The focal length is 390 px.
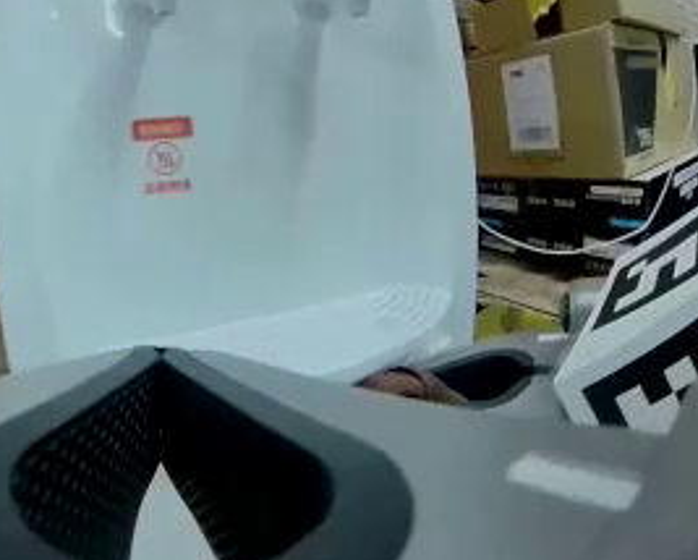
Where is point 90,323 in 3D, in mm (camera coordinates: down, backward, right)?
(31, -183, -131)

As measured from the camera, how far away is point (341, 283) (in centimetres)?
26.8

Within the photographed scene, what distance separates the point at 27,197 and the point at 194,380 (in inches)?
4.86

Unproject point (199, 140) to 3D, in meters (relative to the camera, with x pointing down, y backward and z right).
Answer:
(-0.075, -0.195, -0.077)

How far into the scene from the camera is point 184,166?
194mm

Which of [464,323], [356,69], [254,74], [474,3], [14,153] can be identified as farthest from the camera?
[474,3]

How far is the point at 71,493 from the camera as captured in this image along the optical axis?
0.068 meters

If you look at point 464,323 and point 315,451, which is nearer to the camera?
point 315,451

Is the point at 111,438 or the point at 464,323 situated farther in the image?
the point at 464,323

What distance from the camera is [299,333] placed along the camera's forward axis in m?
0.233

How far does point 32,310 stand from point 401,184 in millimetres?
232

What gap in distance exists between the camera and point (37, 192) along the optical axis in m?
0.136

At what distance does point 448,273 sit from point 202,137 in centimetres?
18.5

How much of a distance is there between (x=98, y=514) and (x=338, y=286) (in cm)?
20.1

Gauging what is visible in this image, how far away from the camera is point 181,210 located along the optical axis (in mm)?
200

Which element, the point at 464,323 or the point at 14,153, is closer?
the point at 14,153

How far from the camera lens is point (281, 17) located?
0.205 m

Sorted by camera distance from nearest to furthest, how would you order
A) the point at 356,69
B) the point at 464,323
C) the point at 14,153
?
1. the point at 14,153
2. the point at 356,69
3. the point at 464,323

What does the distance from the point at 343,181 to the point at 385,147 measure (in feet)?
0.126

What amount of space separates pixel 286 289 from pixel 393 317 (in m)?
0.065

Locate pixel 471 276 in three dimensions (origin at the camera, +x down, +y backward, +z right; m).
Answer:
(-0.001, -0.303, 0.085)

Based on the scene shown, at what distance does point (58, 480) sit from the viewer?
63 millimetres

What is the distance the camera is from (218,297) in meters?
0.225
